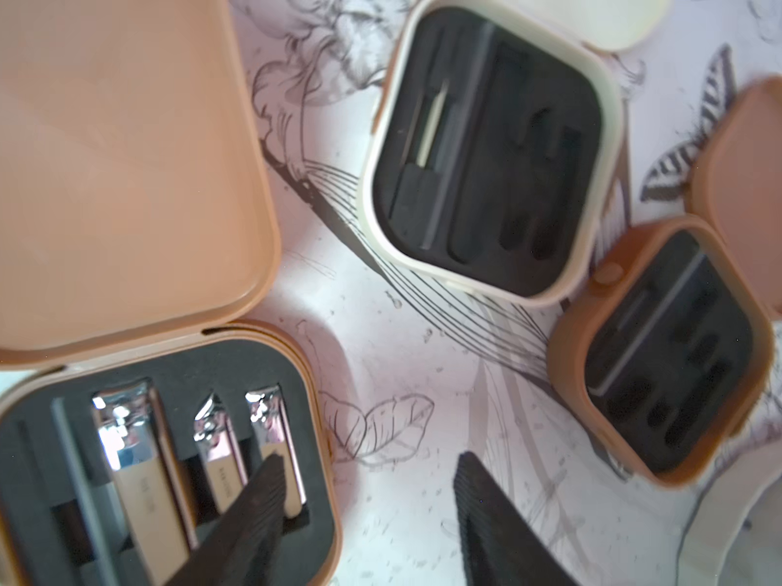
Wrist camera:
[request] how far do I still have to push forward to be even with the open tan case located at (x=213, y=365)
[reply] about 3.2 cm
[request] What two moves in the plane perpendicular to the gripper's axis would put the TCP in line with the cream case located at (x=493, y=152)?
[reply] right 5.1 cm and up 7.3 cm
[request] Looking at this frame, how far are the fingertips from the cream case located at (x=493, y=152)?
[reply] about 12.4 cm
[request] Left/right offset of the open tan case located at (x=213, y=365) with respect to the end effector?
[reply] left 5.8 cm
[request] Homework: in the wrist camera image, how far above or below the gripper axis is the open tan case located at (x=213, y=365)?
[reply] up 1.0 cm
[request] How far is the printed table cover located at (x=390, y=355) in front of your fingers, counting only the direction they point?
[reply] about 5.8 cm
